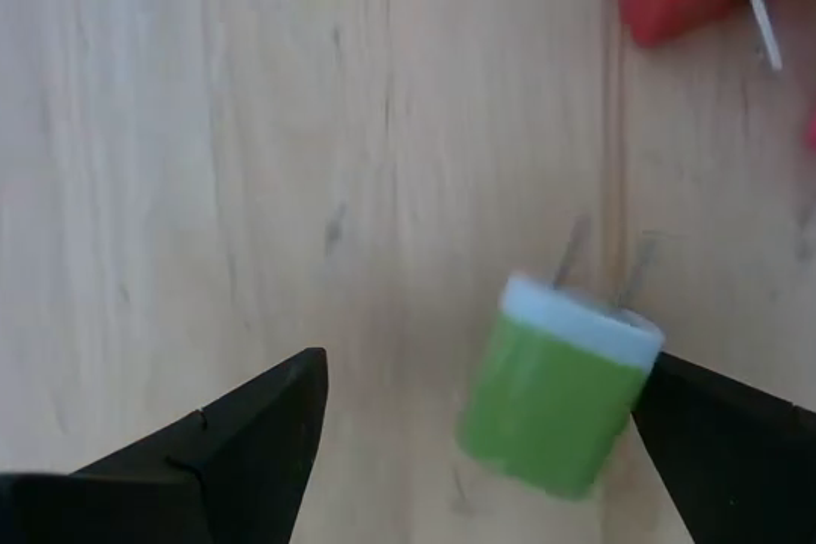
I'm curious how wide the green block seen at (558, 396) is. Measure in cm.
About 2.8 cm.
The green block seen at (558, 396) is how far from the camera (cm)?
About 8.7 cm.
